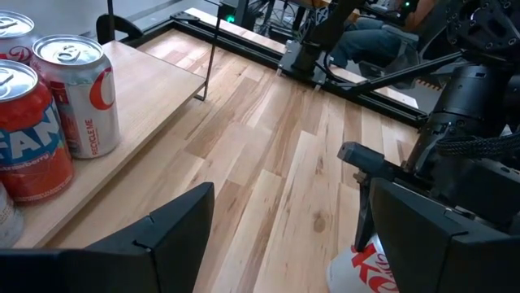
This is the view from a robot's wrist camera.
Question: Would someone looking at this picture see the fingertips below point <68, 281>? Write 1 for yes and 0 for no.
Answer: 0

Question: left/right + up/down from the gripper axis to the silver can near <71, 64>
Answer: 17.7 centimeters left, then 4.7 centimeters up

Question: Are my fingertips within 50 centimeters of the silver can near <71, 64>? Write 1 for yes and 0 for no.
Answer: 1

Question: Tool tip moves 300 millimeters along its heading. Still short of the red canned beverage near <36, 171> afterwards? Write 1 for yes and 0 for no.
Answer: 0

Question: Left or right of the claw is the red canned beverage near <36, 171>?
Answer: Left

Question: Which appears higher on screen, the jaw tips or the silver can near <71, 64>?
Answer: The silver can near <71, 64>

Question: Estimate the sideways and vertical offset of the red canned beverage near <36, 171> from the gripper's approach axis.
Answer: 20.6 centimeters left, then 4.0 centimeters down

